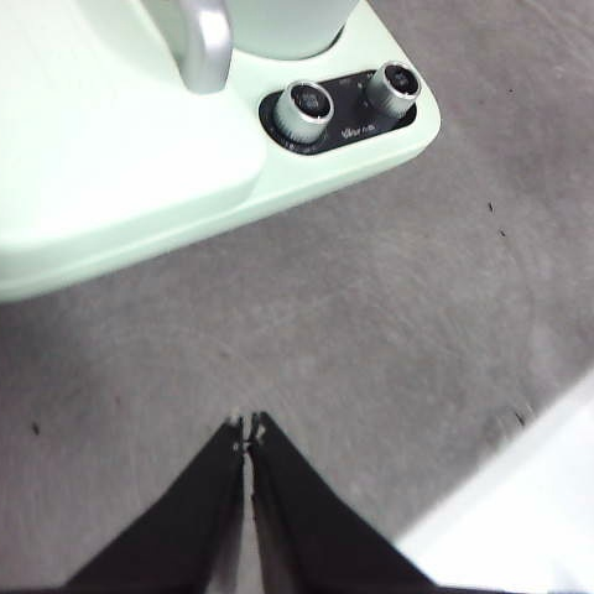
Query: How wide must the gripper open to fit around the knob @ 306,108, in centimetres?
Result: 3.3
